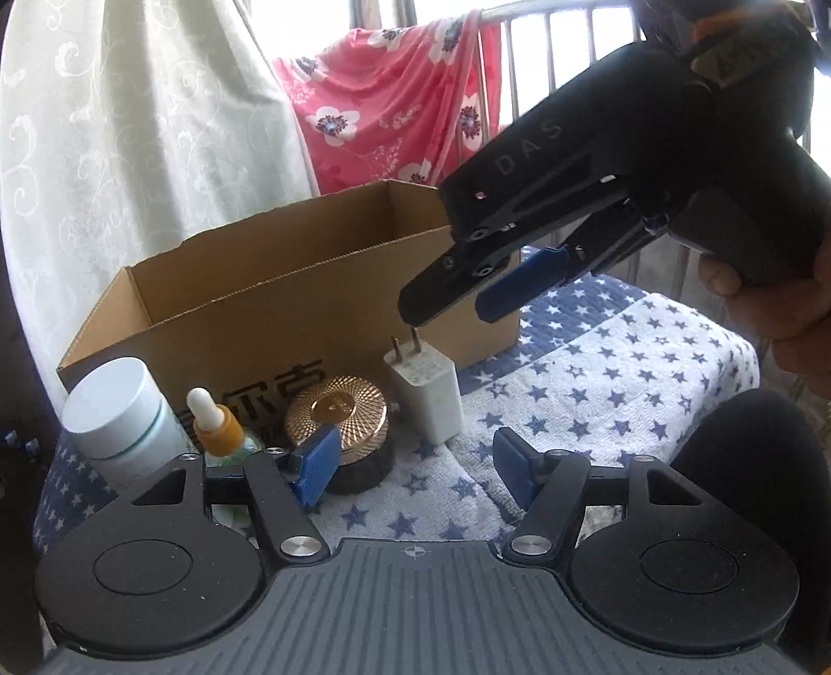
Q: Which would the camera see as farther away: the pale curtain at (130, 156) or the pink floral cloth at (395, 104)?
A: Looks like the pink floral cloth.
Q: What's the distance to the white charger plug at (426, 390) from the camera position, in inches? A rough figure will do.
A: About 8 in.
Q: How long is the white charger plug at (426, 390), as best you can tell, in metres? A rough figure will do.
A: Best guess, 0.06 m.
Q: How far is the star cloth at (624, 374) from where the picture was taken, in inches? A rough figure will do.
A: About 10 in.
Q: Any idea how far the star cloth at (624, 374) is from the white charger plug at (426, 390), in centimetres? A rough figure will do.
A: It's about 15 cm.
